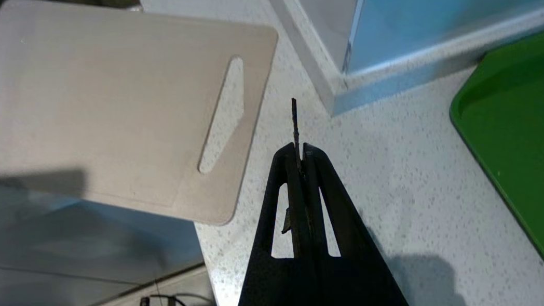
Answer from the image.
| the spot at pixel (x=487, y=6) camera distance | 30.4 cm |
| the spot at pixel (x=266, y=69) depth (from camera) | 38.4 cm |
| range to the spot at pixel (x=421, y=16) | 28.0 cm |
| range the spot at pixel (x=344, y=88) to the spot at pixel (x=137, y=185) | 22.9 cm |
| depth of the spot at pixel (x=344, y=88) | 32.8 cm |
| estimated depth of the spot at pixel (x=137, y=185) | 33.3 cm |
